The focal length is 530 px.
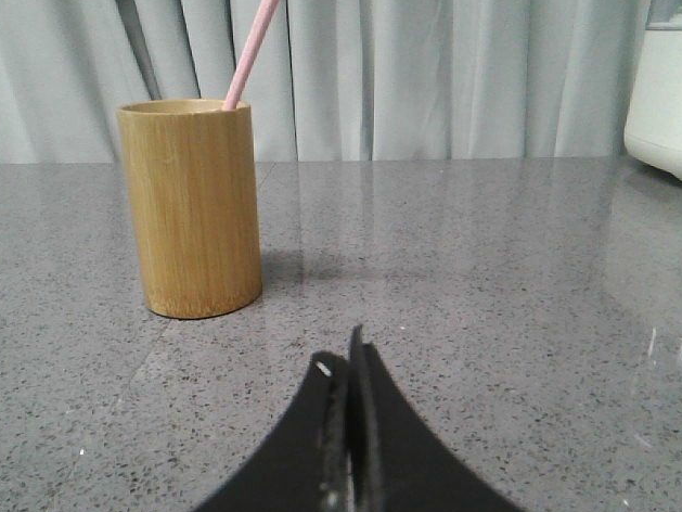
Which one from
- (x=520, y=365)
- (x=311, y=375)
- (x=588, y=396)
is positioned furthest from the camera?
(x=520, y=365)

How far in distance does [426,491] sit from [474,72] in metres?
0.713

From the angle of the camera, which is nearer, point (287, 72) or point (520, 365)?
point (520, 365)

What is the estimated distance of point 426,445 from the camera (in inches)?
3.04

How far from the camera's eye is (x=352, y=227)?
50.8cm

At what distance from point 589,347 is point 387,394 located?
25.5cm

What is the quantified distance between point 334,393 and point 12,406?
0.808 feet

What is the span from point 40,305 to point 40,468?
0.556ft

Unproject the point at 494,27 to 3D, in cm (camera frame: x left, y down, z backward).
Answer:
(-19.4, -28.8, -67.5)

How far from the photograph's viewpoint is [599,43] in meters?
0.681

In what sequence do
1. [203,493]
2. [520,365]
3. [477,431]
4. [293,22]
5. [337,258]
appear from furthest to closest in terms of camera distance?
[293,22] → [337,258] → [520,365] → [477,431] → [203,493]

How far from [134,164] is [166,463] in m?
0.172

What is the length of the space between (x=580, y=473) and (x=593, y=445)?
0.020 meters

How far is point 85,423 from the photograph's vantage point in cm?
25.7

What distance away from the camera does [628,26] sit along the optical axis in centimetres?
67.3

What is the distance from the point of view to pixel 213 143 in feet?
1.019

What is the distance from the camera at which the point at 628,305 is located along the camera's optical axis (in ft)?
1.160

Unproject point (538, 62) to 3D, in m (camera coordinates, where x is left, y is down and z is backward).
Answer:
(-0.260, -0.255, -0.705)

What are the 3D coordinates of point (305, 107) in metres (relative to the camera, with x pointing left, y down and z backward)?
(0.049, -0.204, -0.733)

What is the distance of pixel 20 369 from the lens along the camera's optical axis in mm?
300

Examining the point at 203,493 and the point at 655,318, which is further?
the point at 655,318

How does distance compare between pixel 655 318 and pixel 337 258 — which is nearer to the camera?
pixel 655 318

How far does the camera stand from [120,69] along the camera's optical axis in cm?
71.3
